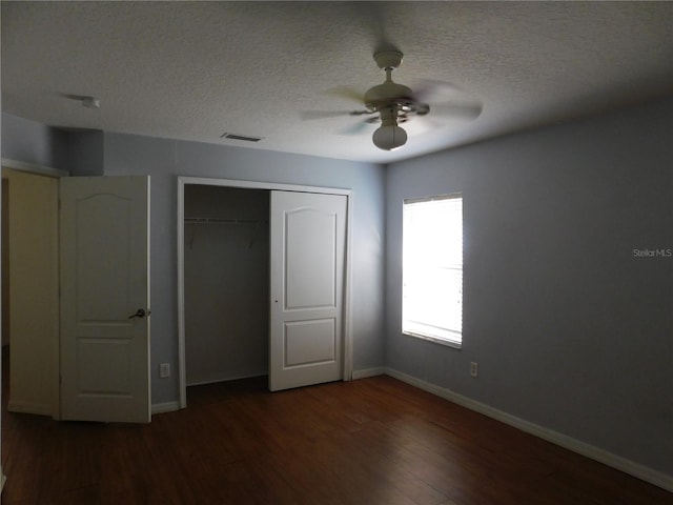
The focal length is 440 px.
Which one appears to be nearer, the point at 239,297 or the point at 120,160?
the point at 120,160

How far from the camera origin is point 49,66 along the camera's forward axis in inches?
91.7

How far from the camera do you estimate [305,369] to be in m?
4.66

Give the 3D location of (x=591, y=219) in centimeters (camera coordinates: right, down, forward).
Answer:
(182, -24, 313)

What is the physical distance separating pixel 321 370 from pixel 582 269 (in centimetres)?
276

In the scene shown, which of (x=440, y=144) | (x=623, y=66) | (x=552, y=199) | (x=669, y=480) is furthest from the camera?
(x=440, y=144)

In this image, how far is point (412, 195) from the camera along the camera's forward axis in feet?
15.5

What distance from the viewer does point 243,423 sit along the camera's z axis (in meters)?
3.69

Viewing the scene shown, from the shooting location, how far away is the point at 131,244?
3.58 meters

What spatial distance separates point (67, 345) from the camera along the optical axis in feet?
11.8

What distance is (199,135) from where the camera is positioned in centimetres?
381

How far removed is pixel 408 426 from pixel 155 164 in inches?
124

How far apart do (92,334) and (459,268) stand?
327cm

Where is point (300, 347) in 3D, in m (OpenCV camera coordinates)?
(-0.38, 1.00, 4.64)

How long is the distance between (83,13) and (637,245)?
3329mm

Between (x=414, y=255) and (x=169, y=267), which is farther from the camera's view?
(x=414, y=255)

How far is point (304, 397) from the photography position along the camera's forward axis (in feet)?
14.3

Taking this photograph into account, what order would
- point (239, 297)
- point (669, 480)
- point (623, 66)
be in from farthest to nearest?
point (239, 297), point (669, 480), point (623, 66)

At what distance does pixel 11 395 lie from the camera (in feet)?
12.8

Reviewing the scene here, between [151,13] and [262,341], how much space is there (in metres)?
3.94

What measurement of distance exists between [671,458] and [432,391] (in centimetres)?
206

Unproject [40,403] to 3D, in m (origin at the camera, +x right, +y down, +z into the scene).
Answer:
(-2.57, 1.31, 3.82)

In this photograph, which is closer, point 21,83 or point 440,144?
point 21,83
